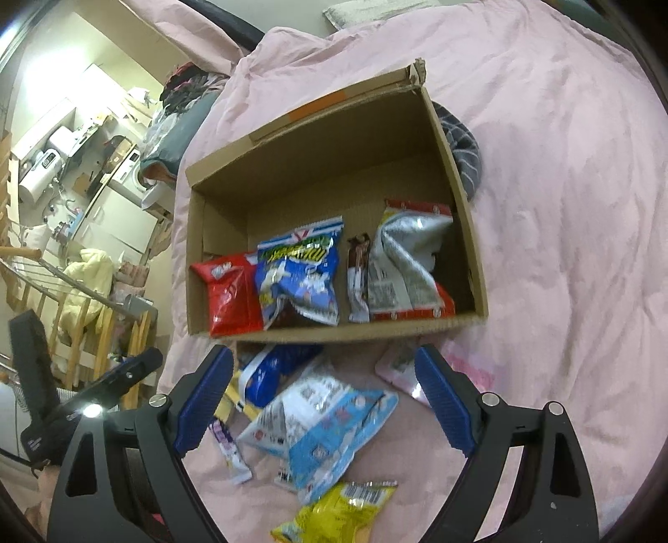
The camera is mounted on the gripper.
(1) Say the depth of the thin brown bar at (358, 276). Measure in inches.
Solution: 9.8 inches
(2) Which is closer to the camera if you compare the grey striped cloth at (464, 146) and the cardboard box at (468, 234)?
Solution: the cardboard box
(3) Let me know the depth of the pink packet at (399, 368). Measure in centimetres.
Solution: 21.3 centimetres
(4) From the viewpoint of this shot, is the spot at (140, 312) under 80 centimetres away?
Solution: no
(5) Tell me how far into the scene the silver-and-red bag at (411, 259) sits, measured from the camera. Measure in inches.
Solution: 7.4 inches
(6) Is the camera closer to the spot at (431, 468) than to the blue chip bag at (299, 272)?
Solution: yes
